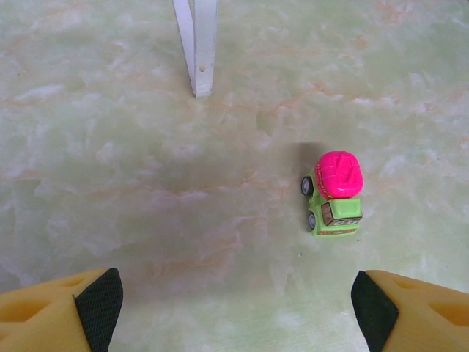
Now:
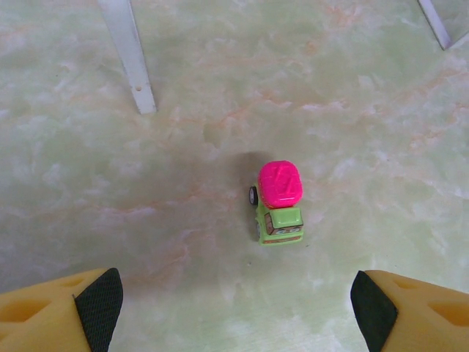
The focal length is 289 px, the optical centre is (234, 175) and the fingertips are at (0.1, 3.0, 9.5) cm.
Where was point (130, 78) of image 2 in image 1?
[198, 57]
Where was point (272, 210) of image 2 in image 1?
[331, 200]
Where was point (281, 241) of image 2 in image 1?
[335, 233]
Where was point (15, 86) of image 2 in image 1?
[69, 63]
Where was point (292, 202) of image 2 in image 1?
[353, 193]
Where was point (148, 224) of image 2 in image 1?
[200, 209]
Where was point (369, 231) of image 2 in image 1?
[420, 229]
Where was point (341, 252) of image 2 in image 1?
[391, 249]
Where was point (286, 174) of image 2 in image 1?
[347, 165]
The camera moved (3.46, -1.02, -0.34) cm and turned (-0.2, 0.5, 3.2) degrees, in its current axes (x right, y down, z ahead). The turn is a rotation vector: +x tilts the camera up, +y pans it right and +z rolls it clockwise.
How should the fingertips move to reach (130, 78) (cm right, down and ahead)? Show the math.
Match in image 1: (198, 57)
Lens distortion: small
Corrected for the turn = (198, 57) rotated by (0.2, -0.5, -3.2) degrees = (189, 58)
Shift in x = 189 − 130 = 59 px
Pixels from centre = 189 − 234 = -45 px
Depth = (focal length × move right − pixels from centre × move ahead) ÷ shift = (289 × 3.46 − (-45) × (-0.34)) ÷ 59 = (999.94 − 15.3) ÷ 59 = 984.64 ÷ 59 = 16.7 cm
Right of the camera = (x − centre x) × depth ÷ focal length = (130 − 234) × 16.7 ÷ 289 = -6.0 cm
Down from the camera = (y − centre y) × depth ÷ focal length = (78 − 175) × 16.7 ÷ 289 = -5.6 cm
Offset = (right, down, depth) − fingertips = (-6.0, -5.6, 16.7) − (0.1, 3.0, 9.5) = (-6.1, -8.6, 7.2) cm
Would closing now pinch that exact spot? no
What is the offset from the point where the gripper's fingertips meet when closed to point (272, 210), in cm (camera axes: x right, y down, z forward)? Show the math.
Match in image 1: (331, 200)
Lens distortion: small
Corrected for the turn = (331, 200) rotated by (0.2, -0.5, -3.2) degrees = (329, 194)
Shift in x = 329 − 272 = 57 px
Pixels from centre = 329 − 234 = 95 px
Depth = (focal length × move right − pixels from centre × move ahead) ÷ shift = (289 × 3.46 − 95 × (-0.34)) ÷ 57 = (999.94 − (-32.3)) ÷ 57 = 1032.24 ÷ 57 = 18.1 cm
Right of the camera = (x − centre x) × depth ÷ focal length = (272 − 234) × 18.1 ÷ 289 = 2.4 cm
Down from the camera = (y − centre y) × depth ÷ focal length = (210 − 175) × 18.1 ÷ 289 = 2.2 cm
Offset = (right, down, depth) − fingertips = (2.4, 2.2, 18.1) − (0.1, 3.0, 9.5) = (2.3, -0.8, 8.6) cm
Would closing now pinch that exact spot? no
